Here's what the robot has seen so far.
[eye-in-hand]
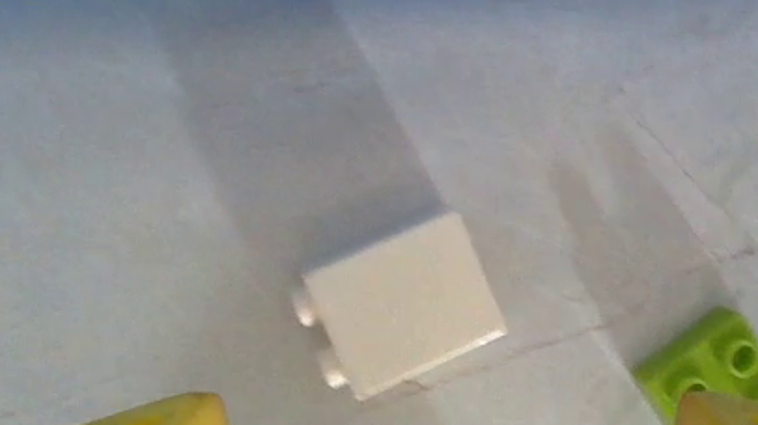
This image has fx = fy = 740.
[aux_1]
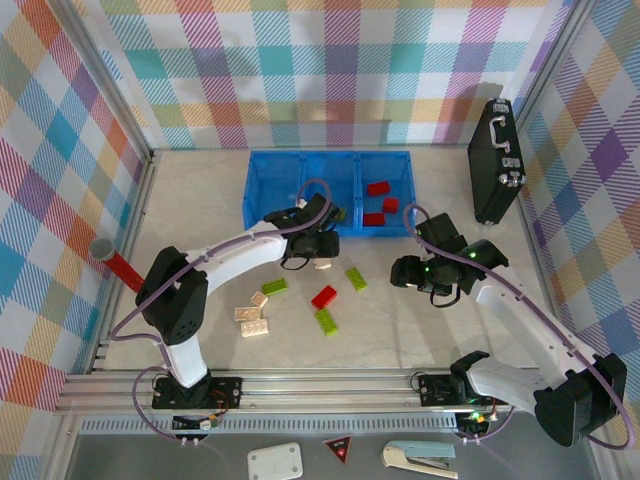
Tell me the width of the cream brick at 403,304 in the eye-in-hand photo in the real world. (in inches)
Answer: ~1.5 in
